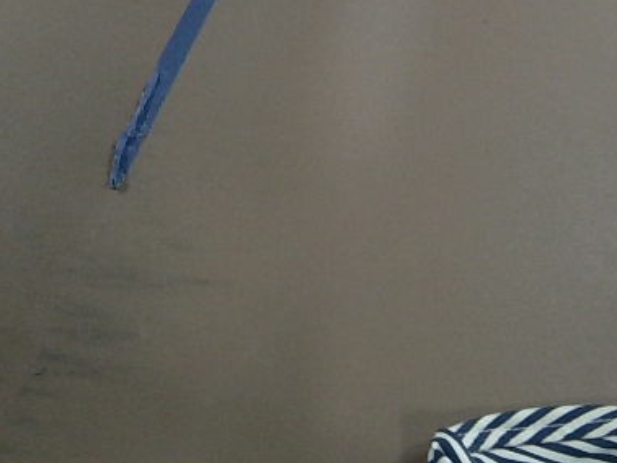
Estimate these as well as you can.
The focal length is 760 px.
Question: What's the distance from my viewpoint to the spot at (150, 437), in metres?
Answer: 0.247 metres

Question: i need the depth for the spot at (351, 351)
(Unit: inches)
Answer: 10.5 inches

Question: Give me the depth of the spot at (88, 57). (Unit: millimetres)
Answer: 318 millimetres

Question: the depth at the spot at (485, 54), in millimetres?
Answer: 340 millimetres

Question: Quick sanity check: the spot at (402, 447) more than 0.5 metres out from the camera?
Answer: no

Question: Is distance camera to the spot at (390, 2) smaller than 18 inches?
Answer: yes

